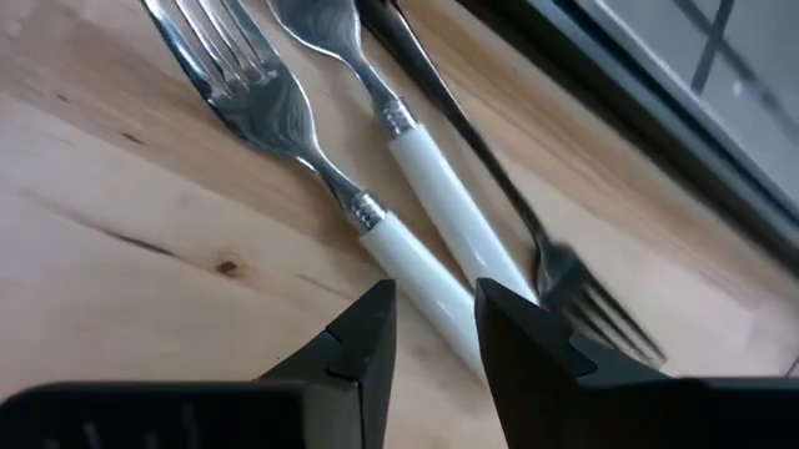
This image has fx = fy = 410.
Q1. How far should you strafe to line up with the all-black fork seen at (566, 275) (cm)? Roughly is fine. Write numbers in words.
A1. right: five centimetres

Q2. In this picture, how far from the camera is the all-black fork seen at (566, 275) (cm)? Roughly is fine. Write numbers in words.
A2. sixteen centimetres

